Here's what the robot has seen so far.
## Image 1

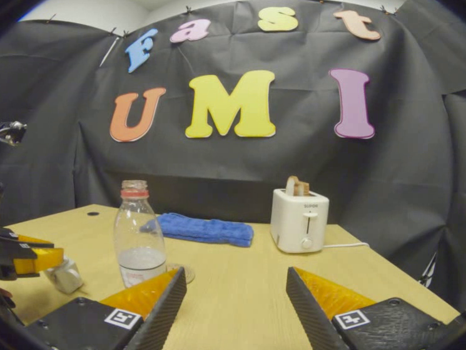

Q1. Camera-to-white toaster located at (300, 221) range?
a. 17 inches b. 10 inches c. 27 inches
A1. a

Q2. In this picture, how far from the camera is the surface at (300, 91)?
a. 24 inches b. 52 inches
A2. a

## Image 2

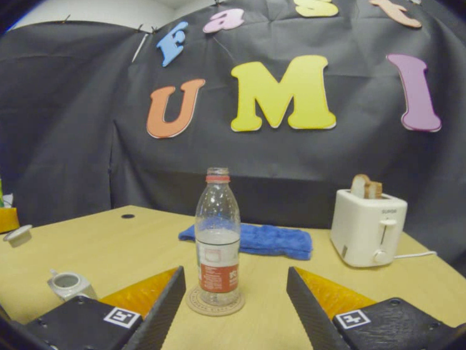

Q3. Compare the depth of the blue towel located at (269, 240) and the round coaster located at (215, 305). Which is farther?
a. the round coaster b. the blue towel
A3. b

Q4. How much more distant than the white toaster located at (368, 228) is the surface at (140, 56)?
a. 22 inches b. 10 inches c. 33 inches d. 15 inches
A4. c

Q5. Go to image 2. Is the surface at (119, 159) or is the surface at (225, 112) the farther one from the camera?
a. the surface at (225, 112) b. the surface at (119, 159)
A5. b

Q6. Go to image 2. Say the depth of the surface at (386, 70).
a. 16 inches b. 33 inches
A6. a

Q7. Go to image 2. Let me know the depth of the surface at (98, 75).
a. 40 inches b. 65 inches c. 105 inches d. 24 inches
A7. a

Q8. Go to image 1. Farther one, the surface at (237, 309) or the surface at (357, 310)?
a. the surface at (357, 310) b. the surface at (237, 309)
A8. b

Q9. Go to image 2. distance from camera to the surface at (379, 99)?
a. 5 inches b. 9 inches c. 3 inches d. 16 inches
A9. d

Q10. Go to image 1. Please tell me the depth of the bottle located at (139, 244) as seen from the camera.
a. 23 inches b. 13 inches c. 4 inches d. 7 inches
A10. d

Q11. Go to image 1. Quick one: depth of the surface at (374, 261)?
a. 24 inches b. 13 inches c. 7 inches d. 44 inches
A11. b

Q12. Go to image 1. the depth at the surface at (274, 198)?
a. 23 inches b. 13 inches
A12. a

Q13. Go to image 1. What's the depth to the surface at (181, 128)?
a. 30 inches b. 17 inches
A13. a

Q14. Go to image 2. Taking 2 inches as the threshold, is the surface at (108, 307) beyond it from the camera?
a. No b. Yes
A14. b

